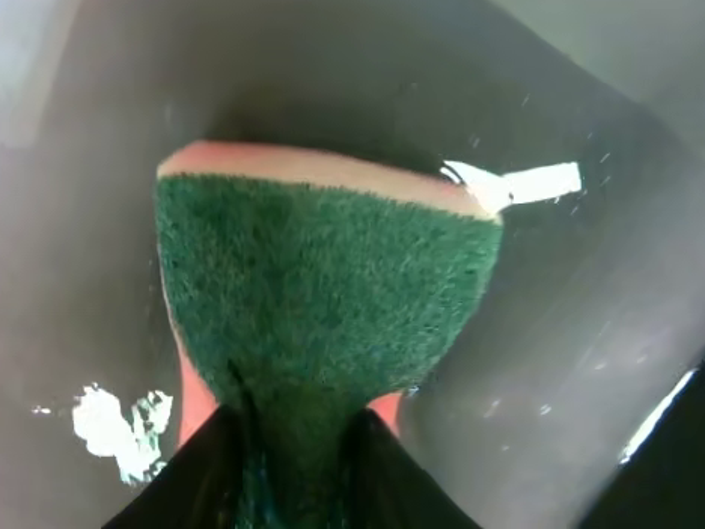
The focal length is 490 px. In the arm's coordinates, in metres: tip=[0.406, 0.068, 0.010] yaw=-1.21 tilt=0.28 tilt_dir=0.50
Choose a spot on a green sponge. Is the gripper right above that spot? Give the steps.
Green sponge: at (324, 290)
Going straight down, the gripper lands at: (290, 432)
Gap right in the image: about 0.006 m
Gap up in the image: about 0.032 m
Image right, in the arm's axes = (cos(yaw), sin(yaw)) = (cos(-1.21), sin(-1.21)) = (0.353, -0.936)
Image up, in the arm's axes = (-sin(yaw), cos(yaw)) = (0.936, 0.353)
Move = gap right * image right + gap up * image up = 0.006 * (0.353, -0.936) + 0.032 * (0.936, 0.353) = (0.032, 0.006) m
New position = tip + move = (0.406, 0.068) + (0.032, 0.006) = (0.438, 0.074) m
Length of the move = sqrt(0.032^2 + 0.006^2) = 0.033 m
Lined up (within 0.02 m)? 0.033 >= 0.02, so no
